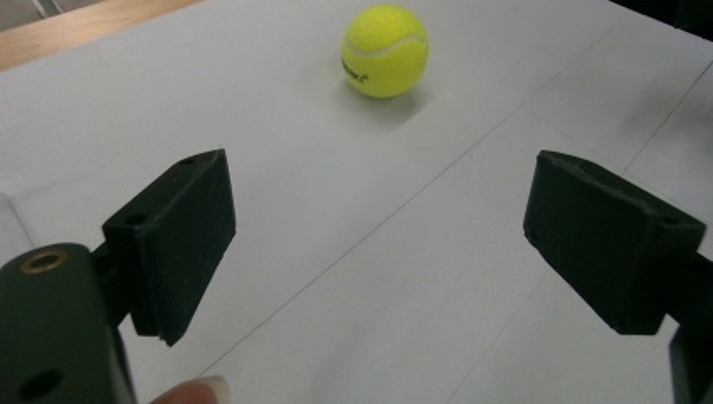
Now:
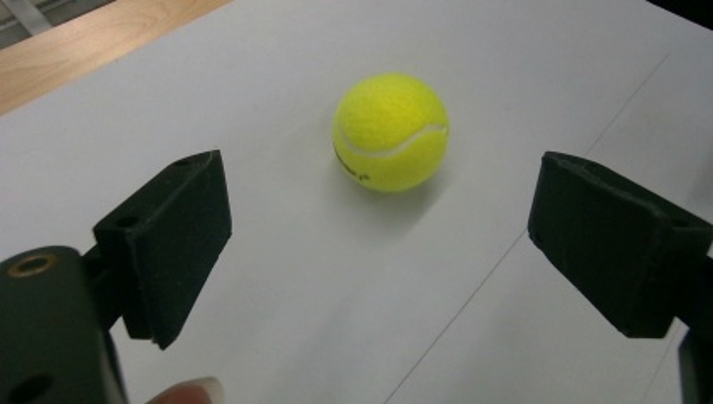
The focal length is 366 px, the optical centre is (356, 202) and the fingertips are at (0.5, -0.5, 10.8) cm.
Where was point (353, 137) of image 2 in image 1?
[357, 43]
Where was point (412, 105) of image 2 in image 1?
[400, 19]
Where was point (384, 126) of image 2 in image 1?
[379, 32]
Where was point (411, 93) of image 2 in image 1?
[400, 13]
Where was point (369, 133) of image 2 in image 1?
[368, 38]
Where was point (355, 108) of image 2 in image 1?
[359, 24]
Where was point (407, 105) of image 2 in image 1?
[397, 19]
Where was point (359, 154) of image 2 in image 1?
[360, 56]
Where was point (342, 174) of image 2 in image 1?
[349, 88]
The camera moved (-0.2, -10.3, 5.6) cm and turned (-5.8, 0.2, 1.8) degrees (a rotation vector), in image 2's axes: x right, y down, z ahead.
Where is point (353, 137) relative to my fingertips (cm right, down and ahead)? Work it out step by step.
In image 1: (357, 43)
Lens distortion: small
Corrected for the turn = (357, 43) rotated by (5.8, -0.2, -1.8) degrees = (350, -3)
Parallax in y = -3 - 137 = -140 px
Pixels from centre = -3 - 202 = -205 px
Depth = (focal length * move down - pixels from centre * move ahead) / parallax = (366 * (-10.3) - (-205) * 5.6) / (-140) = (-3769.8 - (-1148)) / (-140) = -2621.8 / (-140) = 18.7 cm
Right of the camera = (x - centre x) * depth / focal length = (353 - 356) * 18.7 / 366 = -0.2 cm
Down from the camera = (y - centre y) * depth / focal length = (137 - 202) * 18.7 / 366 = -3.3 cm
From the fingertips = (right, down, depth) - fingertips = (-0.2, -3.3, 18.7) - (0.5, -0.5, 10.8) = (-0.7, -2.8, 7.9) cm
Is that point where the fingertips would close? no
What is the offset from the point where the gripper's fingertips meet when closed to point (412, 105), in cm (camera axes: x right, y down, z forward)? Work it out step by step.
In image 1: (400, 19)
Lens distortion: small
Corrected for the turn = (400, 19) rotated by (5.8, -0.2, -1.8) degrees = (395, -31)
Parallax in y = -31 - 105 = -136 px
Pixels from centre = -31 - 202 = -233 px
Depth = (focal length * move down - pixels from centre * move ahead) / parallax = (366 * (-10.3) - (-233) * 5.6) / (-136) = (-3769.8 - (-1304.8)) / (-136) = -2465 / (-136) = 18.1 cm
Right of the camera = (x - centre x) * depth / focal length = (412 - 356) * 18.1 / 366 = 2.8 cm
Down from the camera = (y - centre y) * depth / focal length = (105 - 202) * 18.1 / 366 = -4.8 cm
From the fingertips = (right, down, depth) - fingertips = (2.8, -4.8, 18.1) - (0.5, -0.5, 10.8) = (2.3, -4.3, 7.3) cm
Is that point where the fingertips would close? no
